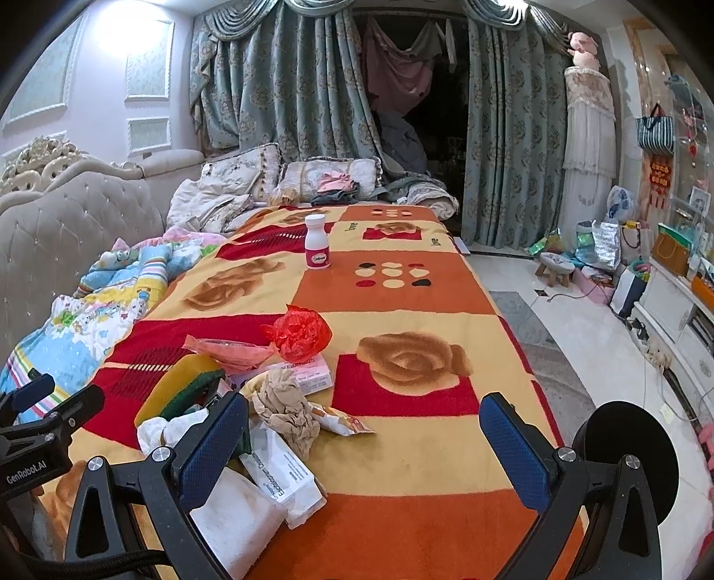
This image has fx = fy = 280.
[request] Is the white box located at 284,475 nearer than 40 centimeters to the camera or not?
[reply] yep
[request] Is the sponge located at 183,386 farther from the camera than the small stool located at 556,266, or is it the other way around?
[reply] small stool
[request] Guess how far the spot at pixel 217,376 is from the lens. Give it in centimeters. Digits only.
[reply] 21.5
